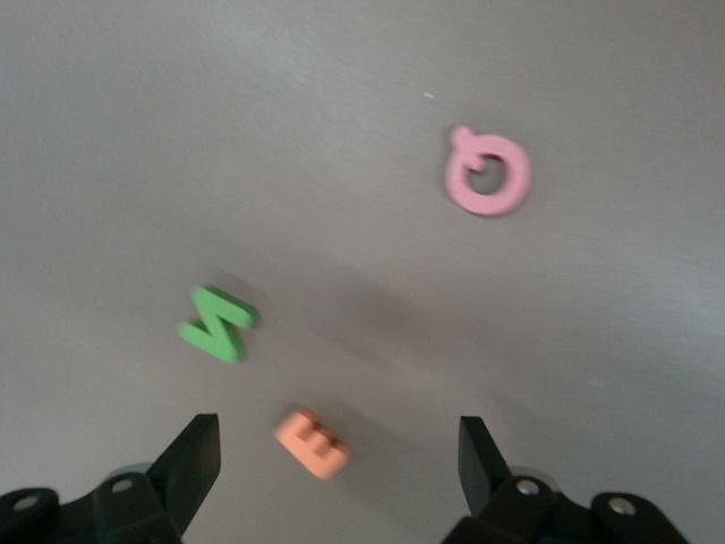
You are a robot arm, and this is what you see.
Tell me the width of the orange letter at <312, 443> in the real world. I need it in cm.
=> 2.2 cm
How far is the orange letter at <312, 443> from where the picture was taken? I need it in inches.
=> 8.6 in
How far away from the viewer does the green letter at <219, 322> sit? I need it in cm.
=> 21.6 cm
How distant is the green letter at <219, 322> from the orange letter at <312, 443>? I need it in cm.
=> 7.6 cm
